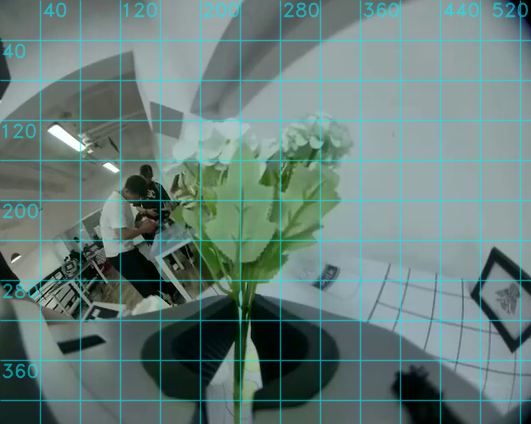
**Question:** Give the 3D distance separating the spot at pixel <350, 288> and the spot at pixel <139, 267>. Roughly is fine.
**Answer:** Roughly 166 centimeters

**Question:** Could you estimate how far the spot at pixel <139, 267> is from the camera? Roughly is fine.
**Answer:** Roughly 111 centimeters

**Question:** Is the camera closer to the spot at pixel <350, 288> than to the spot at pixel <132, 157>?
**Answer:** Yep

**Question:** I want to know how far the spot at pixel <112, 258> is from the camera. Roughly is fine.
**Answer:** Roughly 93 centimeters

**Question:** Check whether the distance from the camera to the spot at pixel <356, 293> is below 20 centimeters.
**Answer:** Nope

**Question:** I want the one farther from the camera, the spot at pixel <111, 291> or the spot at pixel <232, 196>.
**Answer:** The spot at pixel <111, 291>

